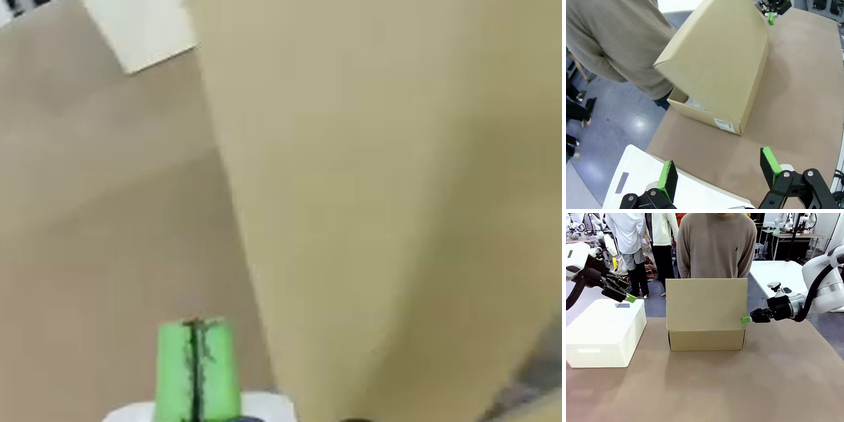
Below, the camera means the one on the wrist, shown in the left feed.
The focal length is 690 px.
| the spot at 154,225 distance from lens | 48.3 centimeters. |
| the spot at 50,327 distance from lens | 44.4 centimeters. |
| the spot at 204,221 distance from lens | 46.8 centimeters. |
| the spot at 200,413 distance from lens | 11.9 centimeters. |
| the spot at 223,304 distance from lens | 41.2 centimeters. |
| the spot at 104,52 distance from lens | 69.5 centimeters. |
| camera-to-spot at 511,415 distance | 18.5 centimeters. |
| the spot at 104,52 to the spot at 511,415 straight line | 60.9 centimeters. |
